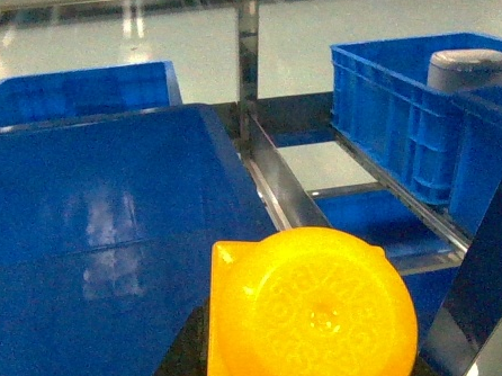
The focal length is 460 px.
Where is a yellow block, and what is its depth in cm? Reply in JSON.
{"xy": [312, 359], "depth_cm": 6.3}
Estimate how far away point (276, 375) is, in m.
0.062
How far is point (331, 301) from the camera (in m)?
0.065
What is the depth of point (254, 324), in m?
0.064
